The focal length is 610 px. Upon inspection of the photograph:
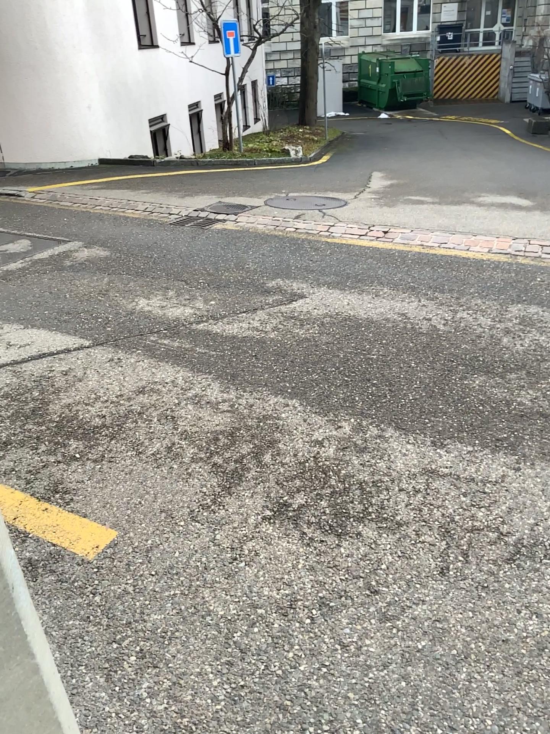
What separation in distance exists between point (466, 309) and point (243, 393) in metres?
1.82

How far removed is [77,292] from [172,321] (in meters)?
0.96

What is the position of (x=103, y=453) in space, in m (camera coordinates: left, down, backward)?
(0.76, 0.42, -2.71)

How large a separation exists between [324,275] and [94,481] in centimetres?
277

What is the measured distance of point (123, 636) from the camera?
1.85 meters

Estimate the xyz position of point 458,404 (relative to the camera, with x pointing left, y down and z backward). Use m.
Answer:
(-0.92, 0.23, -3.04)

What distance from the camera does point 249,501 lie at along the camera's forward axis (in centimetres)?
241

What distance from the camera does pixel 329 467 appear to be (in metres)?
2.60

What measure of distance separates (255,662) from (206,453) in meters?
1.07

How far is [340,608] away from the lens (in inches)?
76.4

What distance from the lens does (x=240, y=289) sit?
14.9 feet

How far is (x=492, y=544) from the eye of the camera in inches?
85.4

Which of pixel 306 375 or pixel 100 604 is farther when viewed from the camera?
pixel 306 375

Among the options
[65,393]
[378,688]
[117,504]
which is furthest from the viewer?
[65,393]

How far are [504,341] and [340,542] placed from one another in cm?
202

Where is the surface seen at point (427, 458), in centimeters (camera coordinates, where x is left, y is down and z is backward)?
(-66, 43, -264)

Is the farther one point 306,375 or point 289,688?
point 306,375

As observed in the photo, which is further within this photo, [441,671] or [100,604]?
[100,604]

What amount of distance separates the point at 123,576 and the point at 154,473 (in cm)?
57

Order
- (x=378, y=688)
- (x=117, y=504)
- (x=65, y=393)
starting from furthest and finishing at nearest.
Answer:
(x=65, y=393) → (x=117, y=504) → (x=378, y=688)

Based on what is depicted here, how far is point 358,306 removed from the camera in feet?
13.8

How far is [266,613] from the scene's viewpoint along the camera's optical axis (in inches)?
75.9

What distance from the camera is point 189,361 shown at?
351 cm
